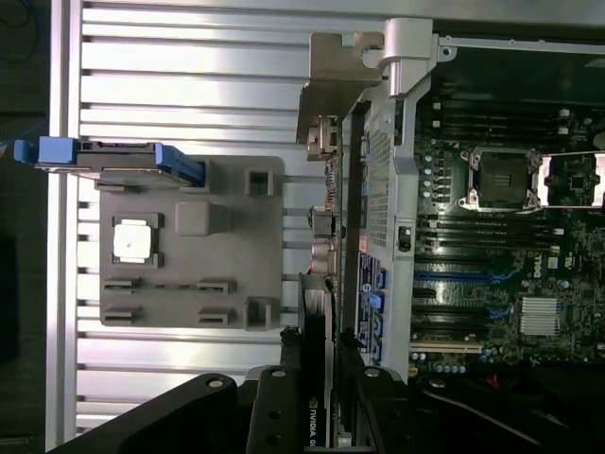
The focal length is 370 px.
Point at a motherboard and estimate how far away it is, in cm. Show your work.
Location: (509, 292)
Endpoints: (503, 103), (503, 366)
Size in the image = 366 − 103 = 263 px
Actual size ≈ 30.7 cm
Distance from the camera = focal length × actual size / size in the image = 370 × 30.7 / 263 = 43.2 cm
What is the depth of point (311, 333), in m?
0.143
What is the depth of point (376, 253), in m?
0.346
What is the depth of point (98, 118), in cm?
44.5
